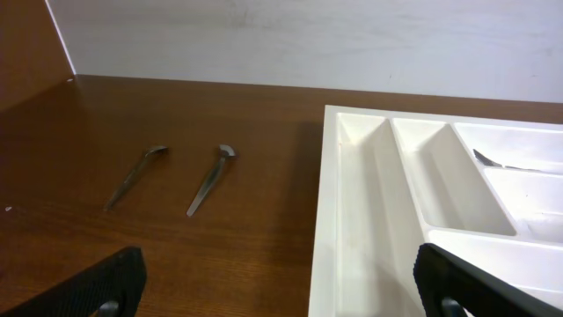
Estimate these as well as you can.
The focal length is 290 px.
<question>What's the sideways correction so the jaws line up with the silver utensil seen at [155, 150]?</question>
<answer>left by 187 mm</answer>
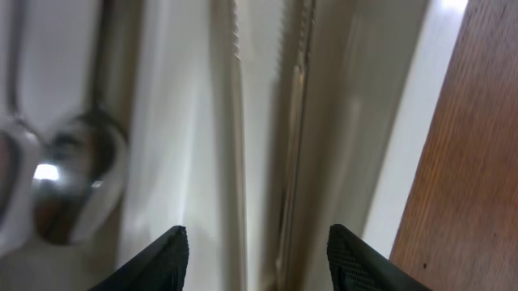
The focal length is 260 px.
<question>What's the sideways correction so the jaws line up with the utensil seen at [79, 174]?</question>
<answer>left by 90 mm</answer>
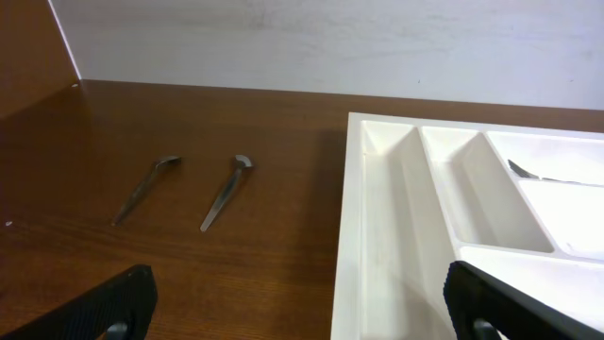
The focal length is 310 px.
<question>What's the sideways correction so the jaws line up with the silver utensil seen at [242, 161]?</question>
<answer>left by 83 mm</answer>
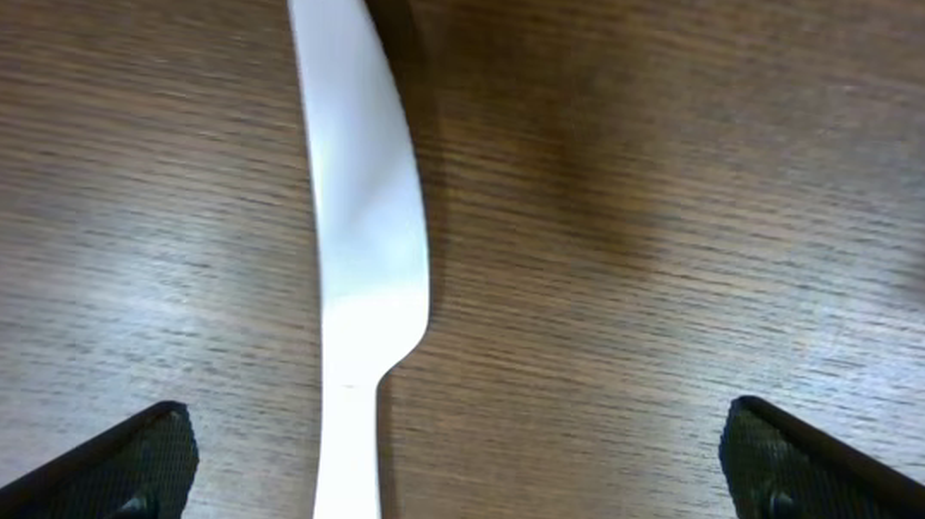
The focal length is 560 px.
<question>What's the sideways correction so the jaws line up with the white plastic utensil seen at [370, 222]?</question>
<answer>left by 17 mm</answer>
